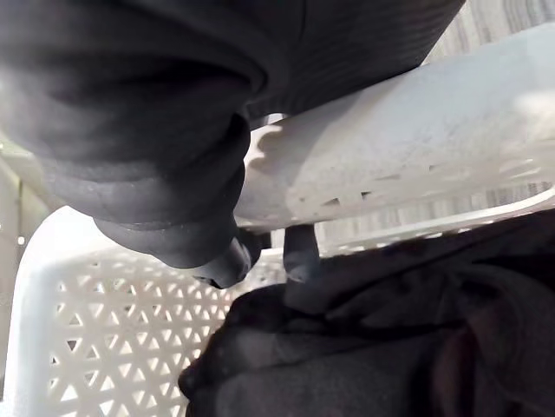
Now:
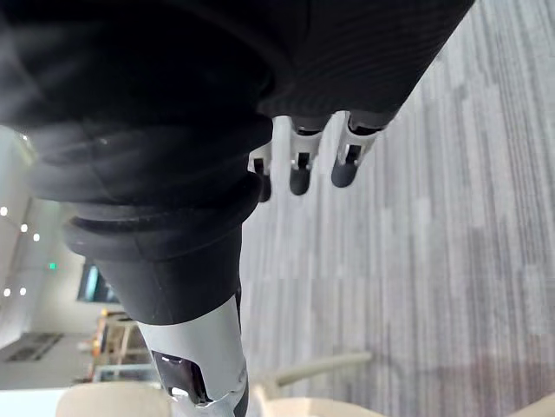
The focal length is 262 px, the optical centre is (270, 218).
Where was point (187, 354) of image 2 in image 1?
moved
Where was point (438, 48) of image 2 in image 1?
on the gripper
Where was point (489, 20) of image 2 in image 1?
out of view
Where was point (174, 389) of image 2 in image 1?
moved
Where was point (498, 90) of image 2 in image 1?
out of view
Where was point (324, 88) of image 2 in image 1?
on the gripper
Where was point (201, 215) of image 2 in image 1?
on the gripper
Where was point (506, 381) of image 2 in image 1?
hidden
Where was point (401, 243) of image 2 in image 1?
hidden
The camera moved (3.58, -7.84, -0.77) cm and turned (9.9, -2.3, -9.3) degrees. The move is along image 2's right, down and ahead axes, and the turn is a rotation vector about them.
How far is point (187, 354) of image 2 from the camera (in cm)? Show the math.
Match in image 1: it moved, so can't triangulate
Depth by eye ≈ 10.3 cm
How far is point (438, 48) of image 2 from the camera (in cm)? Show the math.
Match in image 1: it moves with the camera, so can't triangulate
Depth by eye ≈ 5.8 cm
